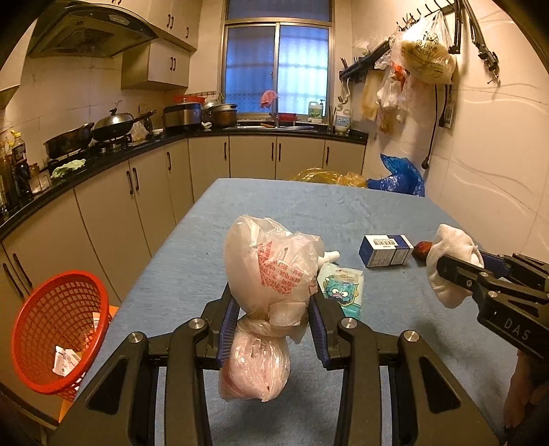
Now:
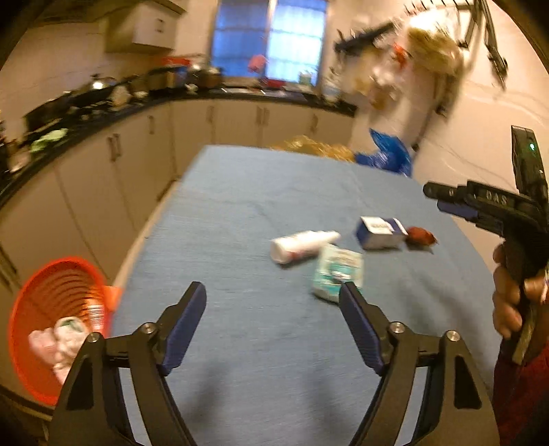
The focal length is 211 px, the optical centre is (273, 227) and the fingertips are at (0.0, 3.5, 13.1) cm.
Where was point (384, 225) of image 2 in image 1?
[388, 241]
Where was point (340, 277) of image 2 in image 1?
[339, 294]
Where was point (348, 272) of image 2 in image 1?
[347, 289]
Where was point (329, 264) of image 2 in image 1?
[328, 282]
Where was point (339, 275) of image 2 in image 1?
[337, 292]
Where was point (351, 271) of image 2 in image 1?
[350, 288]
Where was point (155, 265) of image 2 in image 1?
[152, 282]
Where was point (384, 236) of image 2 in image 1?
[387, 251]
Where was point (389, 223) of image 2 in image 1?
[395, 239]
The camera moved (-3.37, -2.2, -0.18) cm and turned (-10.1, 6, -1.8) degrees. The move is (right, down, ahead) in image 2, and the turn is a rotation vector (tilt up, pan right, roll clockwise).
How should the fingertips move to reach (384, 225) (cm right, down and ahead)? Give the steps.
Same point in image 1: (388, 241)
Lens distortion: large, but it mostly cancels out here
Corrected for the turn = (388, 241) rotated by (10.1, -6, 1.8) degrees = (361, 207)
Shift in x = 361 - 384 = -23 px
Pixels from centre = 361 - 273 = 88 px
Depth = (focal length * move right - pixels from centre * move ahead) / shift = (211 * (-3.37) - 88 * (-0.18)) / (-23) = (-711.07 - (-15.84)) / (-23) = -695.23 / (-23) = 30.2 cm
Right of the camera: about 17.6 cm
Down from the camera: about -0.3 cm
Offset = (right, down, depth) - fingertips = (17.6, -0.3, 30.2) - (0.0, 3.5, 13.1) = (17.6, -3.8, 17.1) cm
Between the fingers? no
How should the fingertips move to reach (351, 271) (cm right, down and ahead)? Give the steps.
Same point in image 1: (350, 288)
Lens distortion: small
Corrected for the turn = (350, 288) rotated by (10.1, -6, 1.8) degrees = (322, 250)
Shift in x = 322 - 351 = -29 px
Pixels from centre = 322 - 273 = 49 px
Depth = (focal length * move right - pixels from centre * move ahead) / shift = (211 * (-3.37) - 49 * (-0.18)) / (-29) = (-711.07 - (-8.82)) / (-29) = -702.25 / (-29) = 24.2 cm
Right of the camera: about 9.6 cm
Down from the camera: about 5.4 cm
Offset = (right, down, depth) - fingertips = (9.6, 5.4, 24.2) - (0.0, 3.5, 13.1) = (9.6, 1.9, 11.1) cm
Between the fingers? no
